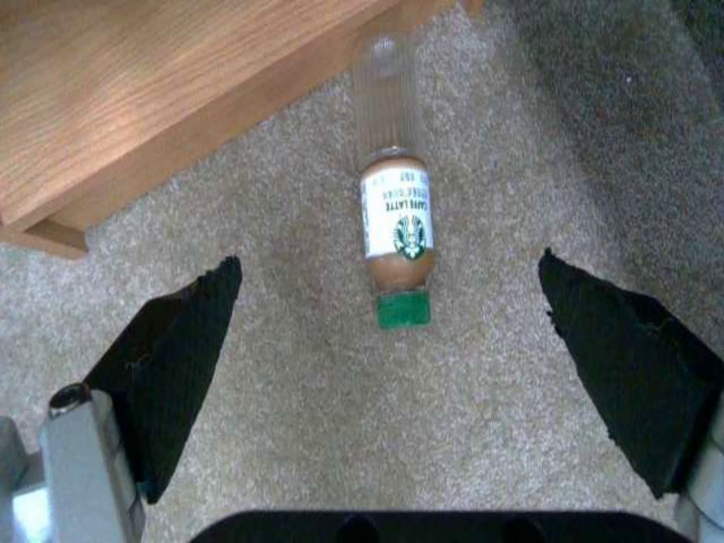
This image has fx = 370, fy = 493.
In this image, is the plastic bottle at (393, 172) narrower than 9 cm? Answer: Yes.
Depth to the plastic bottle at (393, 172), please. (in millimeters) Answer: 270 mm.
